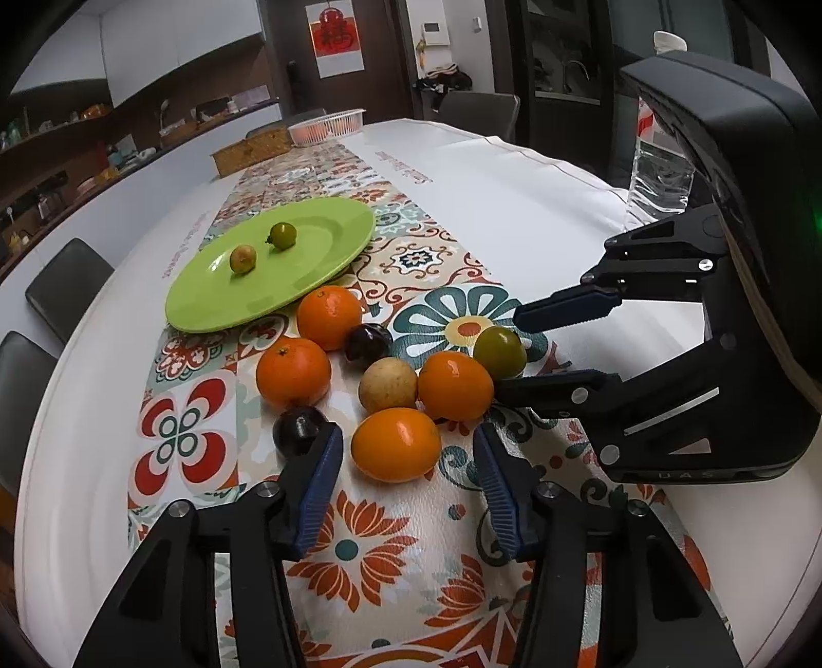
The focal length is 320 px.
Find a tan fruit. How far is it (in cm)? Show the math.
Pixel: (388, 384)
Opposite edges: (358, 389), (417, 380)
Apparent size = sqrt((417 - 358)^2 + (389 - 380)^2) = 60 px
Real size: about 2.7 cm
Distance from the camera = focal length * real size / apparent size = 320 * 2.7 / 60 = 14.4 cm
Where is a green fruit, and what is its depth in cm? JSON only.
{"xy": [500, 352], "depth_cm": 14.3}
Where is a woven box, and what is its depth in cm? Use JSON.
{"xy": [252, 149], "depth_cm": 76.3}
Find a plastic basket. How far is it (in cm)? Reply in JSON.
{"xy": [327, 126], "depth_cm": 75.3}
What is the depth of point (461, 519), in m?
0.12
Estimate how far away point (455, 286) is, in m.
0.21
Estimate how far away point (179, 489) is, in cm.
13.3
